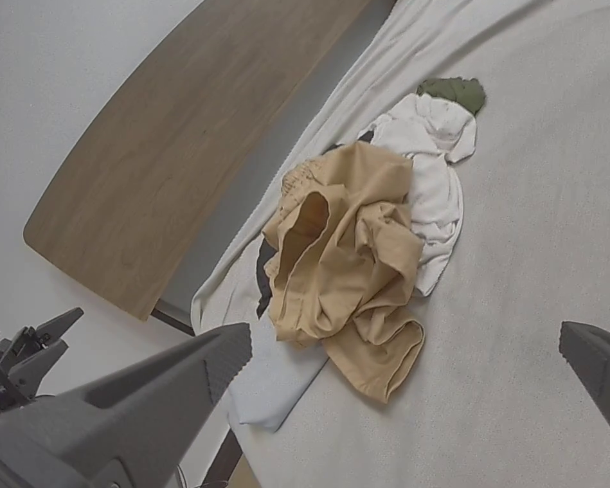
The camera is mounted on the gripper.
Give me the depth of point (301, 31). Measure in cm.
93 cm.
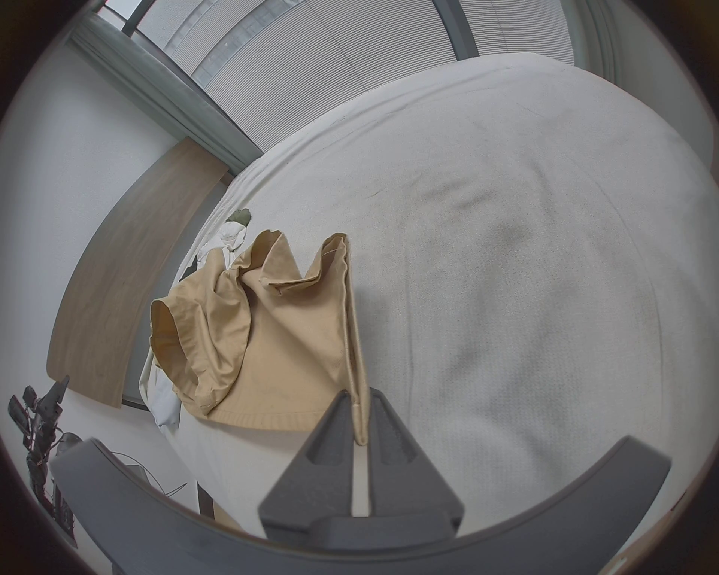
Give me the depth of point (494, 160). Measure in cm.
17 cm.
